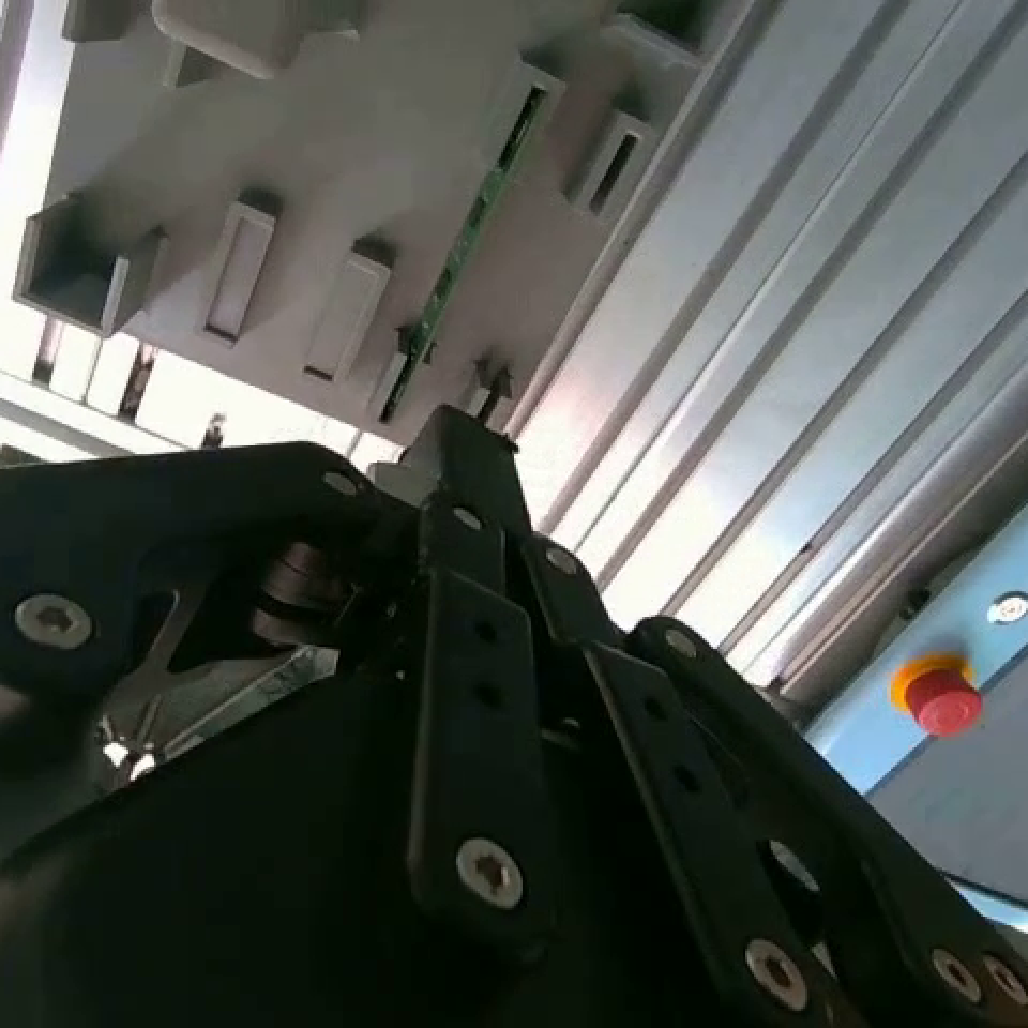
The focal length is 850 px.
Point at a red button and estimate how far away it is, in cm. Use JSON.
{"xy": [947, 705], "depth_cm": 37.5}
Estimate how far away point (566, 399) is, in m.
0.371
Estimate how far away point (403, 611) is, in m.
0.104
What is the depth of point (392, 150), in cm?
31.4
